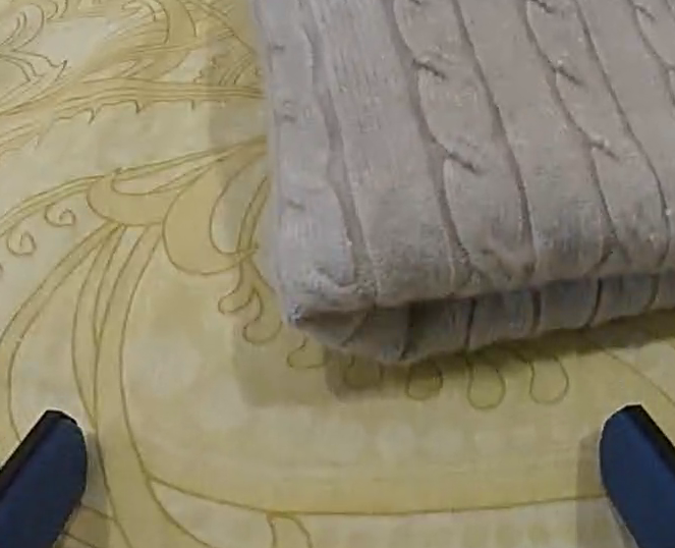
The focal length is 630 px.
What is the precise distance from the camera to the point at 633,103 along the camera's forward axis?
0.112 meters

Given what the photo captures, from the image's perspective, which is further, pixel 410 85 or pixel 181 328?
pixel 181 328

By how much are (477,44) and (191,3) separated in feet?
0.400

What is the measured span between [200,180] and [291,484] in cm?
7.9

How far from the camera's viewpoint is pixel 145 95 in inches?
6.81

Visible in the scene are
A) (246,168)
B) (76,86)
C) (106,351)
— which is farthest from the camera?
(76,86)

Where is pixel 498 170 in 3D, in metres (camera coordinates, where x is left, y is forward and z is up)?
(-0.028, 0.104, 0.018)

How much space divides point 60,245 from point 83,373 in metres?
0.036

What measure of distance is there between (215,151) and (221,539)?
0.097 metres

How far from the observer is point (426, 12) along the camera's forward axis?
117 mm

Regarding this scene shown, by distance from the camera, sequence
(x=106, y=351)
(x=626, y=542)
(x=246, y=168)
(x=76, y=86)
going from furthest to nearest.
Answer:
(x=76, y=86), (x=246, y=168), (x=106, y=351), (x=626, y=542)

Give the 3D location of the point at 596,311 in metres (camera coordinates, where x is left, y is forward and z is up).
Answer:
(-0.053, 0.121, -0.008)

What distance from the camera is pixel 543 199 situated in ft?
0.339

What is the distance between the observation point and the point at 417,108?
0.358 ft

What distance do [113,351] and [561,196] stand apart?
9.5 centimetres

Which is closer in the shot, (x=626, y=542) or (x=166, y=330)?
(x=626, y=542)

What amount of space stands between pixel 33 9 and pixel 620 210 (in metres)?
0.215

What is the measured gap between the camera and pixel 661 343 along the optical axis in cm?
12.9

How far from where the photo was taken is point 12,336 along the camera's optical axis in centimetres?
12.8

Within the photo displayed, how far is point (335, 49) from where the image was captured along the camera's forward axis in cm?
11.5

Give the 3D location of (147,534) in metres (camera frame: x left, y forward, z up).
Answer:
(0.036, 0.108, -0.049)

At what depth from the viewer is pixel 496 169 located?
10.4 cm
